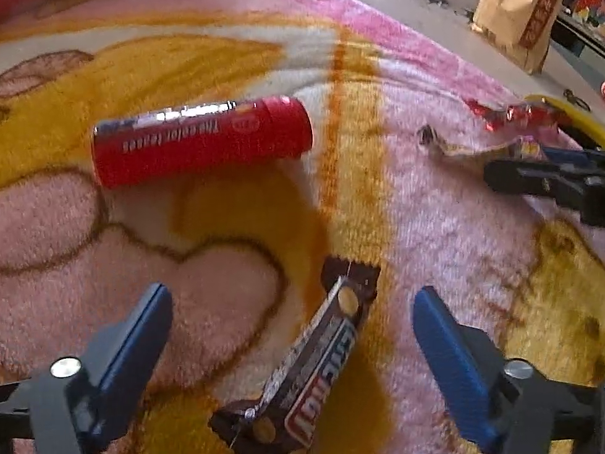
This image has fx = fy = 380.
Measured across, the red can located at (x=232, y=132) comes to 2.7 centimetres.
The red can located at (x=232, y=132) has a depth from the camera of 15.2 centimetres.
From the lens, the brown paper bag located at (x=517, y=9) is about 64.0 centimetres away.
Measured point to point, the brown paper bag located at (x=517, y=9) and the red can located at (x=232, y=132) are 79.3 centimetres apart.
